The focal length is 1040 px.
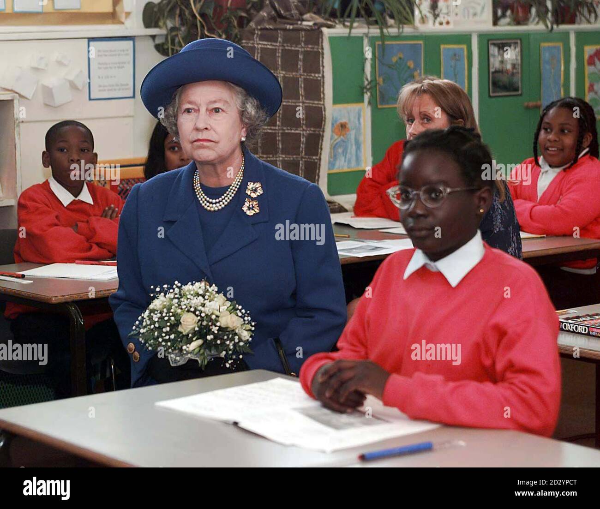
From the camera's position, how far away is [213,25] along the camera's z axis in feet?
21.1

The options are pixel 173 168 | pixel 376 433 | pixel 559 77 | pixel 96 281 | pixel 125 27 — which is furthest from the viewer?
pixel 559 77

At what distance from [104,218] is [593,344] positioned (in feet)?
7.94

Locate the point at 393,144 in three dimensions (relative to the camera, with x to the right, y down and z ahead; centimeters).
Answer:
(55, -65, 613)

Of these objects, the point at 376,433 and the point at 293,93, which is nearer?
the point at 376,433

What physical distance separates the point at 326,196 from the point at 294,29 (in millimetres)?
1100

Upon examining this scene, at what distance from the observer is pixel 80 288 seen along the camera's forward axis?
4070 mm

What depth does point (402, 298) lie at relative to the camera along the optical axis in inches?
89.5

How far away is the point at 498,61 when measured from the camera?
7801mm

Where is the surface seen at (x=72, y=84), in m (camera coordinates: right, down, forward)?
(-1.32, -0.98, 6.03)

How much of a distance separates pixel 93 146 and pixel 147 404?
3093mm

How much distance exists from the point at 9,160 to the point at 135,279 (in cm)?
238

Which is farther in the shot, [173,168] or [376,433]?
[173,168]

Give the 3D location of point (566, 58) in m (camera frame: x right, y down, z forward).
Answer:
(2.11, -1.55, 8.24)

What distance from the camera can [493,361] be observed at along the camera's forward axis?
2125 millimetres

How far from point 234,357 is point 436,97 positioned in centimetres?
189

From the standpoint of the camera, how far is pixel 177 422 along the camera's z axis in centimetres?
210

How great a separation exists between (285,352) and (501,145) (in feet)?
16.7

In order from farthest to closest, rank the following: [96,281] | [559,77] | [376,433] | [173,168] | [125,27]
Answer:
1. [559,77]
2. [125,27]
3. [173,168]
4. [96,281]
5. [376,433]

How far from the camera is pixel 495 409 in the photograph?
199cm

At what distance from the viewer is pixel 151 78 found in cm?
324

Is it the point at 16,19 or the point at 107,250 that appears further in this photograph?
the point at 16,19

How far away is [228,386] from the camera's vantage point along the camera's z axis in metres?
2.40
